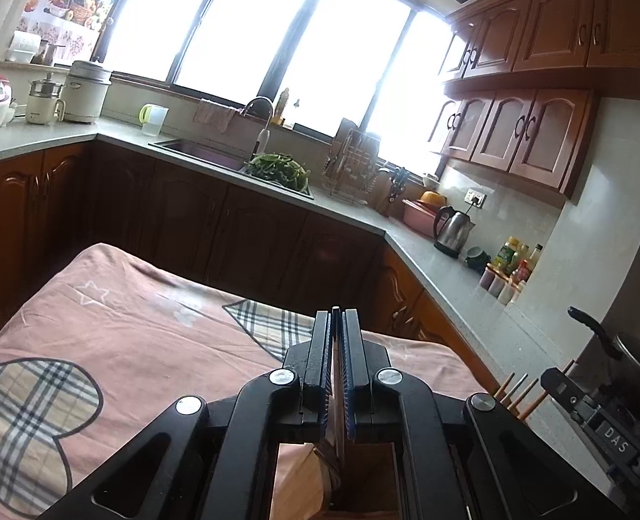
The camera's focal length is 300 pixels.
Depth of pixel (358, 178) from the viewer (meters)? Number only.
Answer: 1.619
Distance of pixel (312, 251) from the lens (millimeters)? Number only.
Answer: 1349
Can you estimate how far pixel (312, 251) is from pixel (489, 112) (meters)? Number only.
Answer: 1.103
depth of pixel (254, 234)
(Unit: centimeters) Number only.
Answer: 129.2
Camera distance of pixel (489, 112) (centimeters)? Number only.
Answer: 117.7
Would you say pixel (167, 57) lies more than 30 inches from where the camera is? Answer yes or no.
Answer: Yes.
